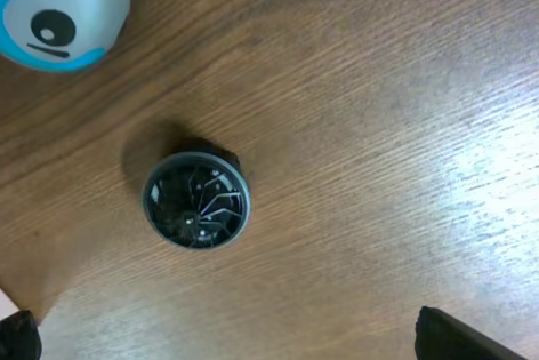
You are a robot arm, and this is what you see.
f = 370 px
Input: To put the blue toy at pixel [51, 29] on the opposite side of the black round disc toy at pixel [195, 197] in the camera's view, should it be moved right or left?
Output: Right.
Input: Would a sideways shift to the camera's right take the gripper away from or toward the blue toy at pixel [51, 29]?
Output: Away from.
